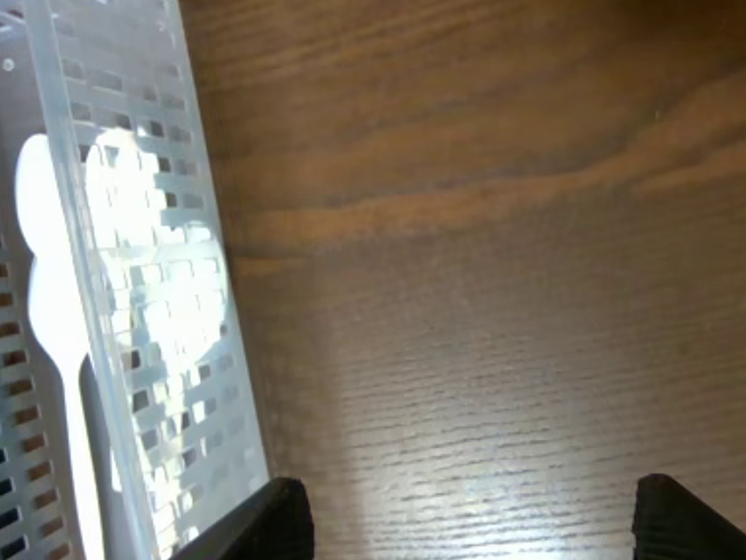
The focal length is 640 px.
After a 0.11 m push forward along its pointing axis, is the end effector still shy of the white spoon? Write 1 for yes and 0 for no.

1

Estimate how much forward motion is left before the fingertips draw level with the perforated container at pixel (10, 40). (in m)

About 0.233 m

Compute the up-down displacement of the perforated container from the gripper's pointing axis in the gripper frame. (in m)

0.057 m up

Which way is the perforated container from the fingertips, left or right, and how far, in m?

0.205 m left

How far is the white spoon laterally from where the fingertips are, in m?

0.188 m left

